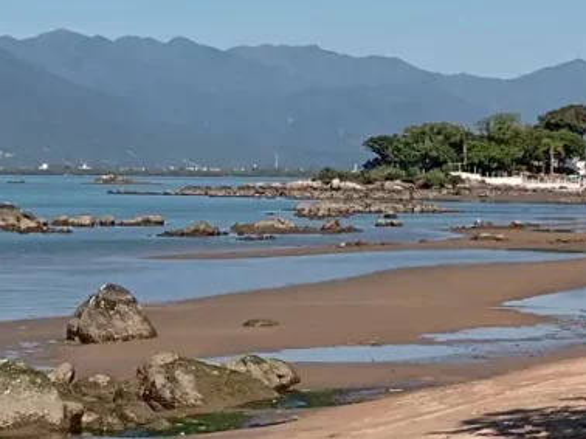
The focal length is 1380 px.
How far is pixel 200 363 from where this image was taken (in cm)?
1765

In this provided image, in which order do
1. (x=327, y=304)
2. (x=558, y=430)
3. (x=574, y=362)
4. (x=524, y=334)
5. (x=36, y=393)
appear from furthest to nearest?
(x=327, y=304) → (x=524, y=334) → (x=574, y=362) → (x=36, y=393) → (x=558, y=430)

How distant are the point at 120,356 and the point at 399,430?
29.4ft

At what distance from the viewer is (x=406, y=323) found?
27514 millimetres

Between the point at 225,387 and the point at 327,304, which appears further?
the point at 327,304

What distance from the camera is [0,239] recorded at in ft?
216

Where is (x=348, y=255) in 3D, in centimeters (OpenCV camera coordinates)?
(211, 137, 5312)

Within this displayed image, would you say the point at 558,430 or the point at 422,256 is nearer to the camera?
the point at 558,430

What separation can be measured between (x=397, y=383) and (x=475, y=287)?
17.2 m

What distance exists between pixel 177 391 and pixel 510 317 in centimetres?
1345

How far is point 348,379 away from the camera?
19.6m

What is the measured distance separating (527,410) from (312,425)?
7.97ft

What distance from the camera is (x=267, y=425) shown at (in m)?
15.9

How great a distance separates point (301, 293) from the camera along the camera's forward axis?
34697 millimetres

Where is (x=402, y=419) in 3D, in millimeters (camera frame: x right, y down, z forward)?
(1161, 2126, 14737)

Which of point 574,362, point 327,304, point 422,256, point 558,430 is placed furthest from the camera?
point 422,256

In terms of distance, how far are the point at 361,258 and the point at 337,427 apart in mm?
36291

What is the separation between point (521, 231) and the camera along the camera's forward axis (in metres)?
70.0

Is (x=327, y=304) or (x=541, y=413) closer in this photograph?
(x=541, y=413)

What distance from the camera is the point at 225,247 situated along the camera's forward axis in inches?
2360

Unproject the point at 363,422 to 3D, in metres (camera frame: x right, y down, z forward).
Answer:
(0.76, 2.19, 14.96)

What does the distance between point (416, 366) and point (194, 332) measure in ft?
20.3

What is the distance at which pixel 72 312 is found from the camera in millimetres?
29616
